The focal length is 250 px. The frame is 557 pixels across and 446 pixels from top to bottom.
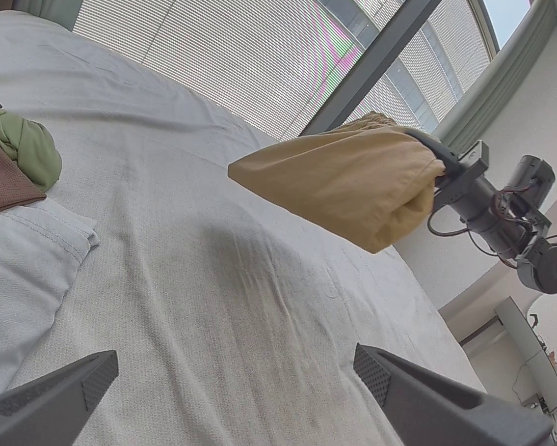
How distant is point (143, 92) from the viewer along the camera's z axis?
0.589 metres

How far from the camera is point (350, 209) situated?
25.2 cm

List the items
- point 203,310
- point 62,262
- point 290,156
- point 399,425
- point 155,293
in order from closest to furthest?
1. point 399,425
2. point 62,262
3. point 155,293
4. point 203,310
5. point 290,156

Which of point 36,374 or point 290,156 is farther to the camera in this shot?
point 290,156

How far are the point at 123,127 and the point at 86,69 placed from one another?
29.1 cm

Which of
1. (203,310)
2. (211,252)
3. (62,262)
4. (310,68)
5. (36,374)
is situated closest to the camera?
(36,374)

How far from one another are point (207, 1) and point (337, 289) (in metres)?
1.191

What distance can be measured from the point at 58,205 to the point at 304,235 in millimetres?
483

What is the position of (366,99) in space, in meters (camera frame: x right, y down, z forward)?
(0.533, -0.713, 1.407)

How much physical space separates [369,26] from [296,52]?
48.3 cm

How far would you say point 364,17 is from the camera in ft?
3.744

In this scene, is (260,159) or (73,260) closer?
(73,260)

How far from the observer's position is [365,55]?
4.221 feet

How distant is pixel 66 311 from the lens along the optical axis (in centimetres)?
15.7

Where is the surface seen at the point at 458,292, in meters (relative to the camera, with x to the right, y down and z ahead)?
(1.338, 0.497, 1.682)

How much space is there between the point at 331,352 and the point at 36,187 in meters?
0.431

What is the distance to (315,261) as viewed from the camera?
527mm

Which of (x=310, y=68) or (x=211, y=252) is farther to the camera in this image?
(x=310, y=68)

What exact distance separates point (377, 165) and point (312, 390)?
272 millimetres

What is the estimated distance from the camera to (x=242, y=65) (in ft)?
3.593

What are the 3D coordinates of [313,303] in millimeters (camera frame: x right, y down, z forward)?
(60, 133, 417)

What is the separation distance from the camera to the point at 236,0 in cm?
88.3

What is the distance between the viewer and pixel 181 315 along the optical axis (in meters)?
0.238
